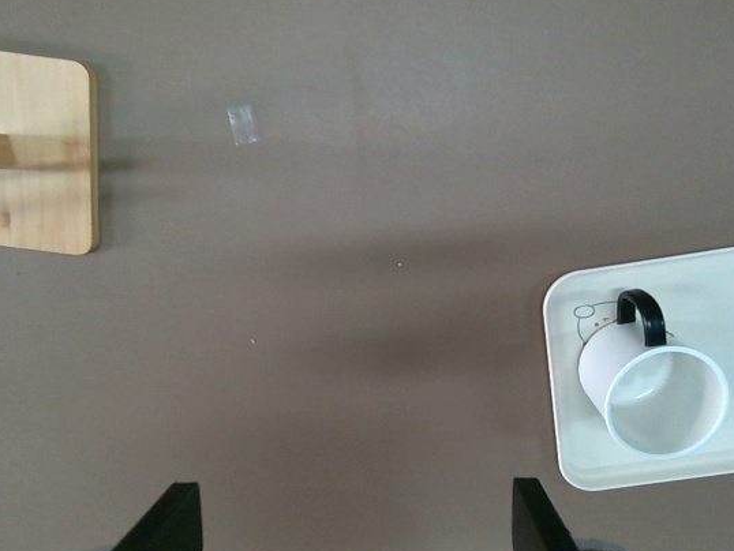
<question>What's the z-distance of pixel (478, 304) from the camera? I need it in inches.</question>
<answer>18.4</answer>
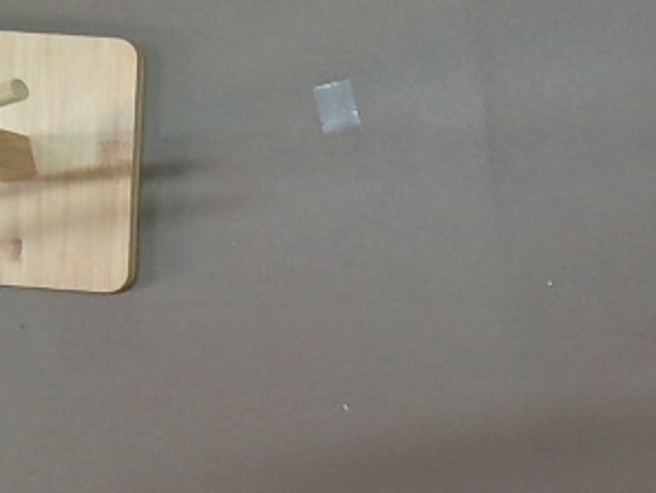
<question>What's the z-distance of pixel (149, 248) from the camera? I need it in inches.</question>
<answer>22.6</answer>
